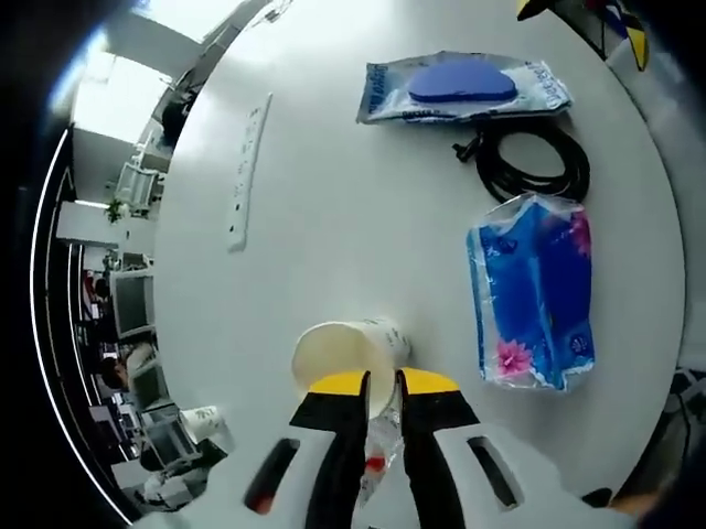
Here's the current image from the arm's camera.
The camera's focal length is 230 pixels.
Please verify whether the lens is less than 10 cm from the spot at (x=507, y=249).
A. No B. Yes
A
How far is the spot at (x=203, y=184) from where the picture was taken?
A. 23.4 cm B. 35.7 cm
B
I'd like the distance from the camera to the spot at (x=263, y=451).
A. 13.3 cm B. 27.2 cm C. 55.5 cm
B
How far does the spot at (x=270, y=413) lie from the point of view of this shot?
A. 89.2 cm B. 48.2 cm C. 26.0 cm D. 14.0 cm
C
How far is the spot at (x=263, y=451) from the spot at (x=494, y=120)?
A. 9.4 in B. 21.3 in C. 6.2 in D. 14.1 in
B
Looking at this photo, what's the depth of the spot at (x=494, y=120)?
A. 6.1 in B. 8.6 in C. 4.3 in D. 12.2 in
A
